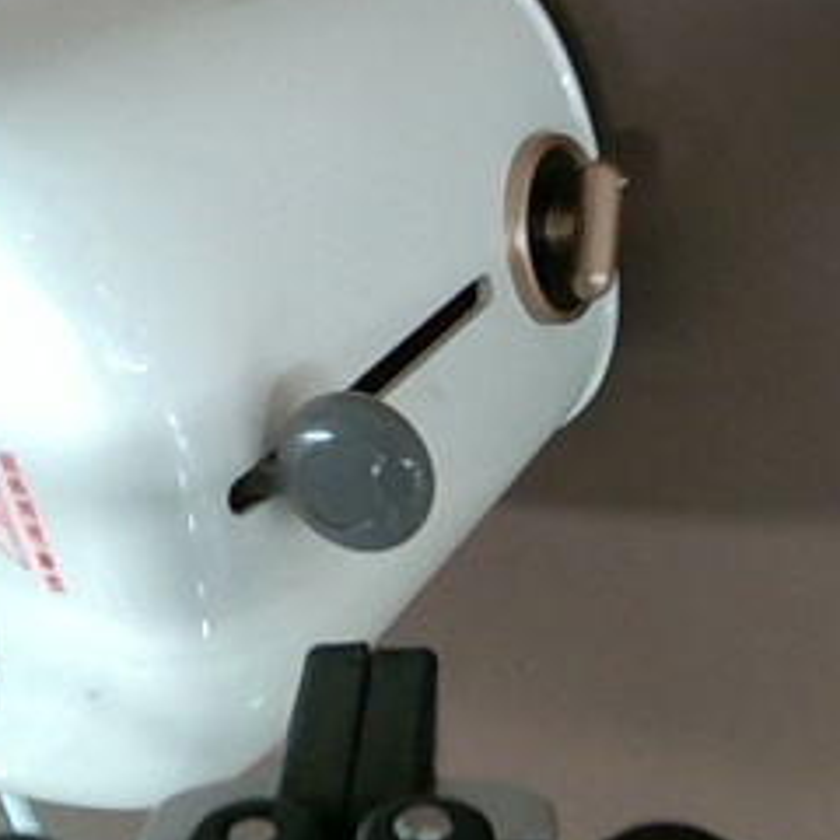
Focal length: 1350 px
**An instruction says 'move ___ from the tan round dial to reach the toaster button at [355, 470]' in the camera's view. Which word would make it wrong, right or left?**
right

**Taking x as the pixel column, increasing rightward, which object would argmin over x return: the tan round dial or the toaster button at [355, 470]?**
the toaster button

